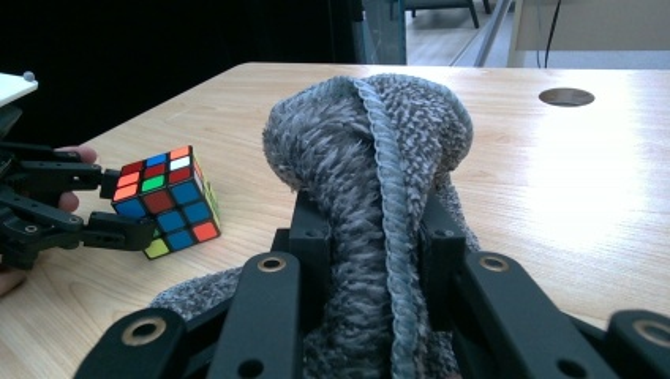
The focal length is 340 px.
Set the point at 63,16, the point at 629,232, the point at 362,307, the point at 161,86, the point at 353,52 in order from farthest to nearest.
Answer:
the point at 353,52 → the point at 161,86 → the point at 63,16 → the point at 629,232 → the point at 362,307

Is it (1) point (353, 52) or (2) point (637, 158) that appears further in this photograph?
(1) point (353, 52)

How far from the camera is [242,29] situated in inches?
57.10

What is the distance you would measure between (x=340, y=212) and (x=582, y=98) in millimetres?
383

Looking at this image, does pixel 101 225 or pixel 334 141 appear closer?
pixel 334 141

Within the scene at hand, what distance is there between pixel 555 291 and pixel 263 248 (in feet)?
0.61

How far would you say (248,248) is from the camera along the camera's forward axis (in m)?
0.25

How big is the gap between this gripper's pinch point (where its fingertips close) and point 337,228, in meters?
0.03

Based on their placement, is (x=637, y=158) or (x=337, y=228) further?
(x=637, y=158)

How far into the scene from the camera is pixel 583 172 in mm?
260

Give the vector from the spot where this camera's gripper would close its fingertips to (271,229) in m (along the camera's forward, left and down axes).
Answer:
(0.153, 0.058, 0.025)

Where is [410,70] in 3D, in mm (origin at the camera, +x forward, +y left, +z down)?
(500, -111, -173)

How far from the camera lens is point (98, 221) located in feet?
0.72

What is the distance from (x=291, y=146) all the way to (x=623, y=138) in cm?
32.3

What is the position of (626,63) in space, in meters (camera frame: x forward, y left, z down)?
(1.216, -1.042, -0.447)

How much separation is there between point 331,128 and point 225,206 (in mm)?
235

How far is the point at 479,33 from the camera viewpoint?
8.634 feet

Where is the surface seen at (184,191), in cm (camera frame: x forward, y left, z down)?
(23.6, 10.3, 0.2)

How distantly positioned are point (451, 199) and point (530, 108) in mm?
286

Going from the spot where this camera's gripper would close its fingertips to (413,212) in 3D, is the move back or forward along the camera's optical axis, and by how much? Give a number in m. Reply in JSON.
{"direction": "back", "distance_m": 0.033}

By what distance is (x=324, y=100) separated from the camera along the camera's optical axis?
0.09 metres

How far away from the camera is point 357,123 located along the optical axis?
0.09m

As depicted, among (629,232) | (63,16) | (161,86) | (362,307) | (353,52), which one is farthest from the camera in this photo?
(353,52)

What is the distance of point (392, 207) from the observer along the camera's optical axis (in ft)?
0.25

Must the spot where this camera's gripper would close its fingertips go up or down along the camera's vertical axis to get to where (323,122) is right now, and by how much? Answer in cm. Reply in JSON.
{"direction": "up", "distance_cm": 2.4}

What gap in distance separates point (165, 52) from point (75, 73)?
0.30 metres

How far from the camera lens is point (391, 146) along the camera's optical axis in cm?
8.1
